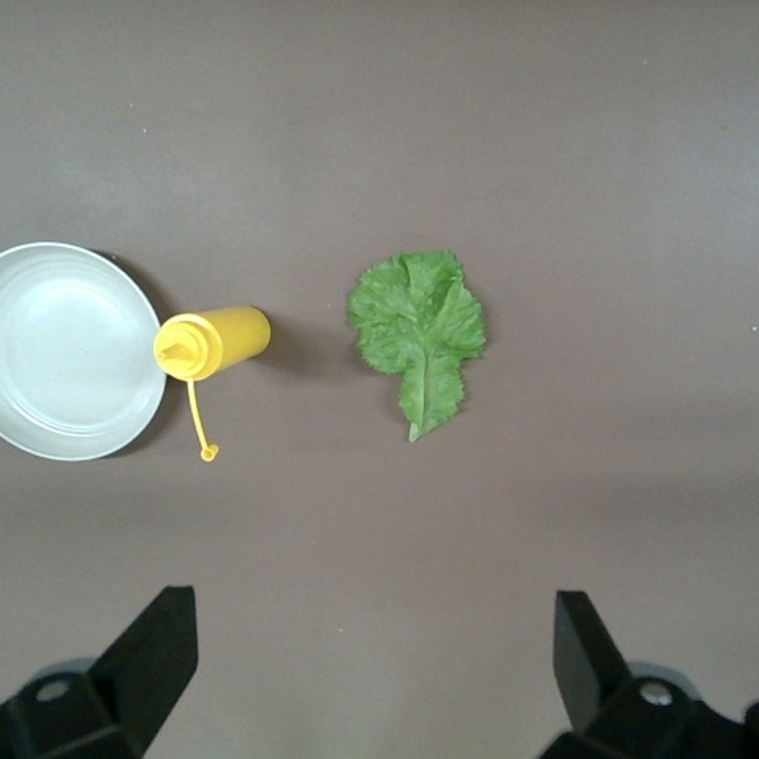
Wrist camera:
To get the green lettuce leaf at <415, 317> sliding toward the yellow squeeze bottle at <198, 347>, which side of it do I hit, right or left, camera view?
right
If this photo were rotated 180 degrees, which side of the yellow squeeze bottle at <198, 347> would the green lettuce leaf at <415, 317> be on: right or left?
left
